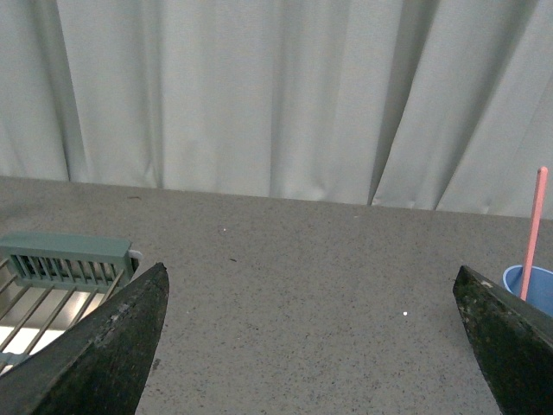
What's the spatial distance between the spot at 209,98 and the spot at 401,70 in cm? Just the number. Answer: 31.0
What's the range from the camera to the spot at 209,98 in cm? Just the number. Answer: 56.9
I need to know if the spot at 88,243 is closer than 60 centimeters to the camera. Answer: yes
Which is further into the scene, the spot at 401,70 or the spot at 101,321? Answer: spot at 401,70
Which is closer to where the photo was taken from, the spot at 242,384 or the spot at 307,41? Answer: spot at 242,384
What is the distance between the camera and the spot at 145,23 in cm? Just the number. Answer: 52.6
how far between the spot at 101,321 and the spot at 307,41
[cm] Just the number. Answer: 53.3
